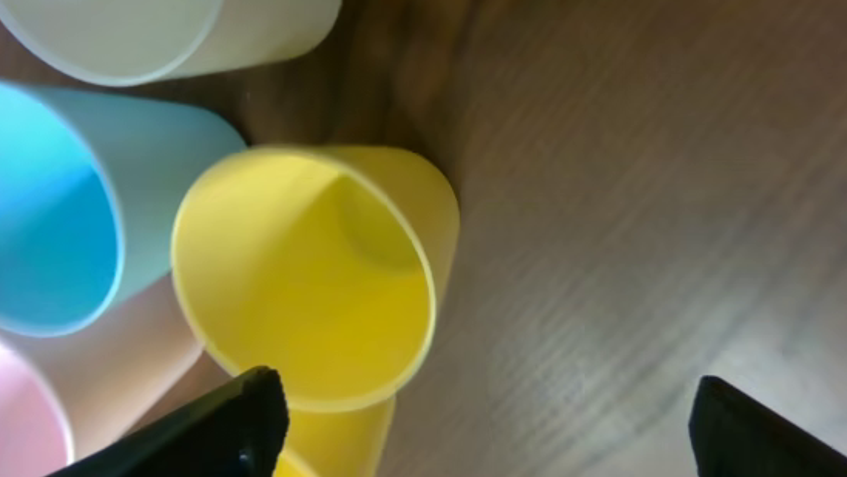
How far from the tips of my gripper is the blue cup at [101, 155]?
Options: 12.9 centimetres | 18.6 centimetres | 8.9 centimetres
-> 12.9 centimetres
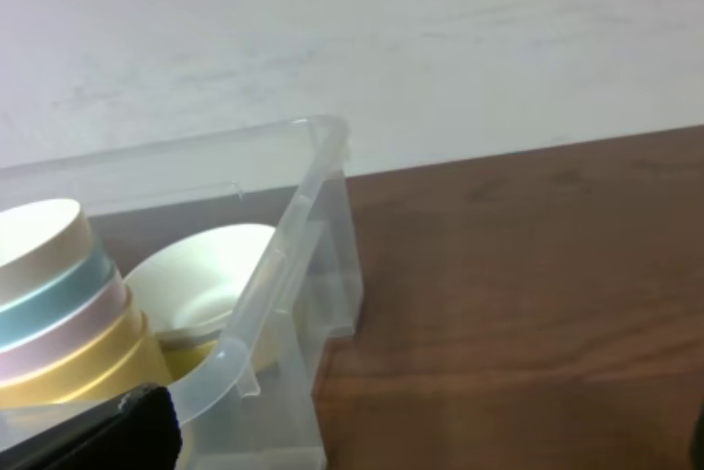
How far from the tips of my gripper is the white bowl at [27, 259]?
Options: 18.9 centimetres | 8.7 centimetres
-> 18.9 centimetres
